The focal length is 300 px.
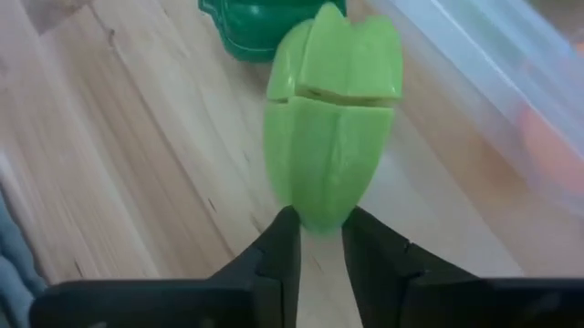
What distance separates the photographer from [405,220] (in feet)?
0.407

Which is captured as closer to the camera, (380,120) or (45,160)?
(380,120)

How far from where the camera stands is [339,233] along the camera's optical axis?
0.126m

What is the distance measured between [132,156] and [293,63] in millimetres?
95

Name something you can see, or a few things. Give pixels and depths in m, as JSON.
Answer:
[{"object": "light-green produce", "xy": [330, 108], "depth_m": 0.091}]

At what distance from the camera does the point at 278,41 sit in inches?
4.40

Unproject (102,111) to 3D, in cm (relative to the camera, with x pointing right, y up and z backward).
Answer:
(-9.6, 2.7, -14.8)

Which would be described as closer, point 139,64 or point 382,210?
point 382,210

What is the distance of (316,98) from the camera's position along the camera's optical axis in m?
0.093

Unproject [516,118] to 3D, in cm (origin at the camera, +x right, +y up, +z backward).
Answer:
(9.5, 2.0, -12.5)

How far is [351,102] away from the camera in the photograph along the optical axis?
93 mm

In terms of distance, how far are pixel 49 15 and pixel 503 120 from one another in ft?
0.771

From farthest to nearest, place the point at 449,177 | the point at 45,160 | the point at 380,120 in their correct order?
1. the point at 45,160
2. the point at 449,177
3. the point at 380,120

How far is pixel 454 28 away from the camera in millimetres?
134

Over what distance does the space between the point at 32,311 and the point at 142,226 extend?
109mm

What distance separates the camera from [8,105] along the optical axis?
155 millimetres

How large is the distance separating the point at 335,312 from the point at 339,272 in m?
0.016

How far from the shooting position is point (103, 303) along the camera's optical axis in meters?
0.035
